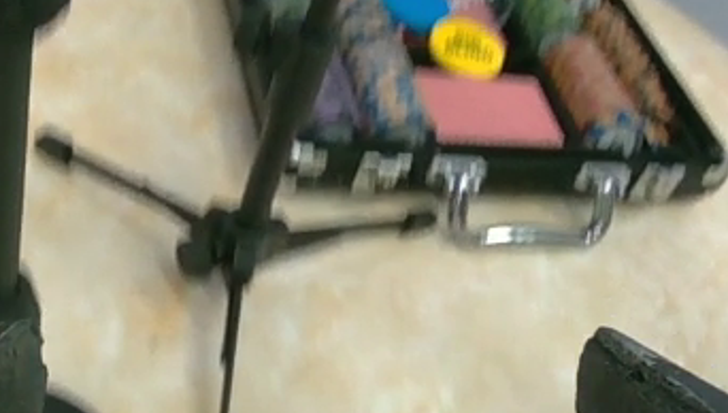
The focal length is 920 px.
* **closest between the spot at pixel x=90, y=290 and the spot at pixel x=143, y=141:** the spot at pixel x=90, y=290
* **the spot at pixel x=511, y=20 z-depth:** 25 inches
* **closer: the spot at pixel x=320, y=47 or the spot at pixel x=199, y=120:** the spot at pixel x=320, y=47
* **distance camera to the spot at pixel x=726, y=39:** 32 inches
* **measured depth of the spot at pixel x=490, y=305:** 19 inches
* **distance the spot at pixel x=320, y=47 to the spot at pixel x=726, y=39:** 23 inches
